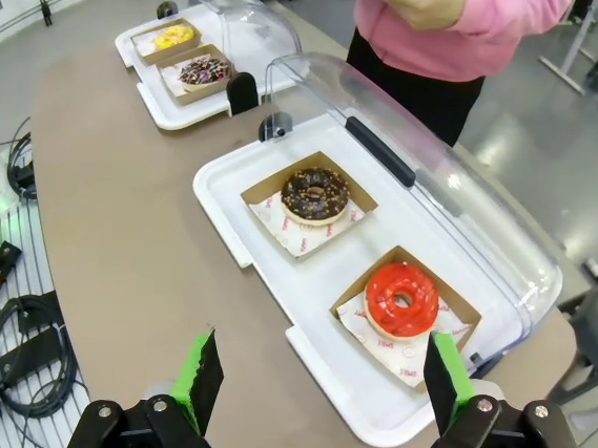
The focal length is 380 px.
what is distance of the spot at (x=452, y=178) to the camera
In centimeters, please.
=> 33.6
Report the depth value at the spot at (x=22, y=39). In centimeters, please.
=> 253.7
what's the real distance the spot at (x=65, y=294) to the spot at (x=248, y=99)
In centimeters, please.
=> 43.9
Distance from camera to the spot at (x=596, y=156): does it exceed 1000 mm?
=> Yes.
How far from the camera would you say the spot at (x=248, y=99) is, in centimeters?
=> 64.7
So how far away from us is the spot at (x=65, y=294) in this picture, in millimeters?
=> 465
